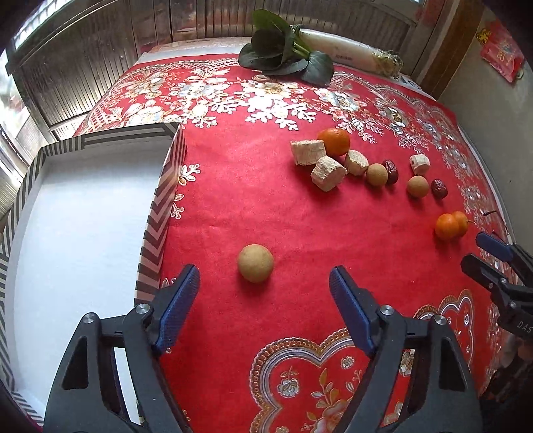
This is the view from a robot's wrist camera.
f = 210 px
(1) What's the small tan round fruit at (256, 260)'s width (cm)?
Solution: Approximately 2.3 centimetres.
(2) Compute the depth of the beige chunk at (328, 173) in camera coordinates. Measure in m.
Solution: Approximately 0.159 metres.
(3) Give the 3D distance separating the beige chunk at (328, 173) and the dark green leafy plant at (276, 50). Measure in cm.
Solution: Approximately 26.0 centimetres.
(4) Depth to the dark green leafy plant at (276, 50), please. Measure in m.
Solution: Approximately 0.254 metres.
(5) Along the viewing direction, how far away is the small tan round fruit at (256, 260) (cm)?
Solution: Approximately 12.5 centimetres.
